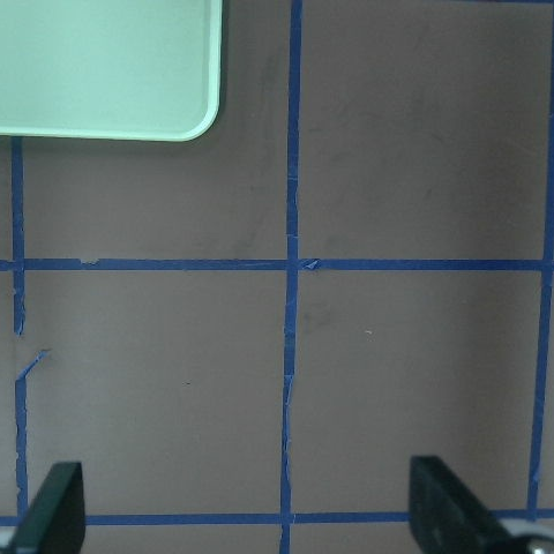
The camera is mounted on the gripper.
Query: does the gripper need to shift right to line up with the tray at x=17, y=64
Result: no
Query: What is the forward (approach-axis) distance from the jaw tips to the tray at x=17, y=64?
Result: 12.6 in
Query: In the gripper's frame of reference, is the tray at x=17, y=64 up or down from the jaws' axis, and how much?
Result: 8.3 in up
